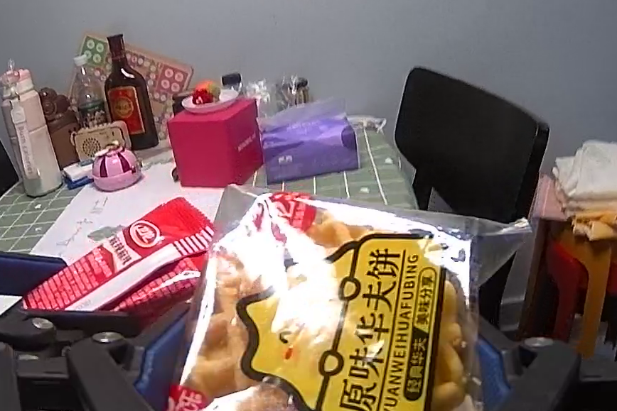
The scene depth at the stool is 0.881 m.
The pink bowl at (113, 165) lies at a distance from the pink box at (216, 146) of about 0.212 m.
In this image, the depth of the pink bowl is roughly 0.885 m.
The estimated width of the purple tissue pack is 0.145 m.
